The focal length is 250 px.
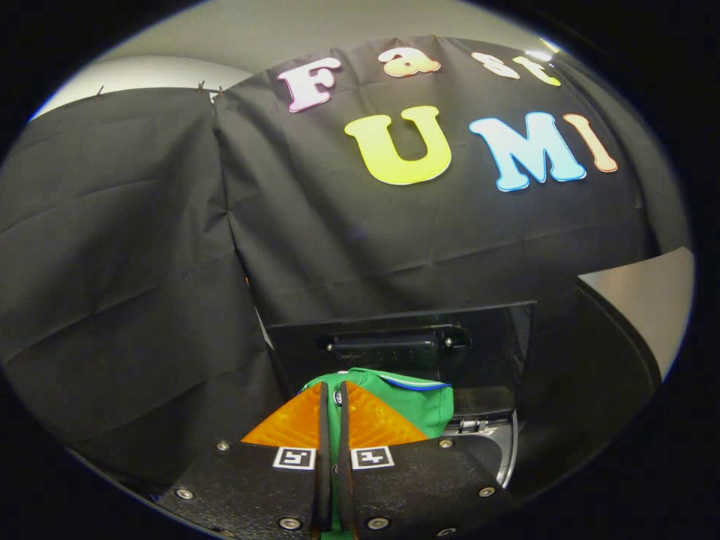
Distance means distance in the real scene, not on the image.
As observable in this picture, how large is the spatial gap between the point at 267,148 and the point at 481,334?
88.5 centimetres

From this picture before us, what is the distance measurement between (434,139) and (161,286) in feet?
3.176

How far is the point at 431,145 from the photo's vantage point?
2.189ft

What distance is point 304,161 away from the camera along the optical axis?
726 millimetres

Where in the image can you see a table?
[655,300]

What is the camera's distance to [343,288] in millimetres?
772

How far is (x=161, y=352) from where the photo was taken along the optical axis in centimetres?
46.9

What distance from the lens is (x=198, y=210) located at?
0.654 m

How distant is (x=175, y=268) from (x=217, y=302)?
0.175m

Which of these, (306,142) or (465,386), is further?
(306,142)

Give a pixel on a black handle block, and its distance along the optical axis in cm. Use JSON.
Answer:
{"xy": [396, 346], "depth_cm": 28.2}

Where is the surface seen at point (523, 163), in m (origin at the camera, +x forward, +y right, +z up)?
(0.583, 0.530, 0.395)

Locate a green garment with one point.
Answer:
(415, 409)

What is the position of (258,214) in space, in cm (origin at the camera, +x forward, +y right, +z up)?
(73.8, -32.8, 21.1)

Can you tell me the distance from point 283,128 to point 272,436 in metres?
0.958

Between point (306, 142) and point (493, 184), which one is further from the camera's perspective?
point (306, 142)

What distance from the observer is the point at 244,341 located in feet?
2.214

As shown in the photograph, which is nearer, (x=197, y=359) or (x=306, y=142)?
(x=197, y=359)

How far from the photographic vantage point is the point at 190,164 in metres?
0.638

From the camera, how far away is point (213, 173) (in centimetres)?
70.9
